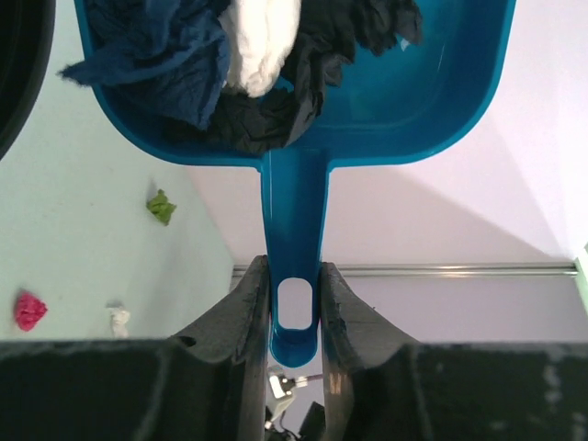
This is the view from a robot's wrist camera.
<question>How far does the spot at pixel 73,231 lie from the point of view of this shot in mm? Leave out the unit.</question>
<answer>529</answer>
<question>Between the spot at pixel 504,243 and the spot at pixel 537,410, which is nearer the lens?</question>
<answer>spot at pixel 537,410</answer>
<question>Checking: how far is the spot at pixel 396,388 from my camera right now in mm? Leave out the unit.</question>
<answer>34</answer>
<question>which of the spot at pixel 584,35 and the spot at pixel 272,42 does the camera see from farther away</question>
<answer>spot at pixel 584,35</answer>
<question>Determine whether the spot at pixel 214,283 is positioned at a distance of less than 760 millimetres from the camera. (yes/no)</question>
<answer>no</answer>
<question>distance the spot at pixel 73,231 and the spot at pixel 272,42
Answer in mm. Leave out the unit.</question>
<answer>513</answer>
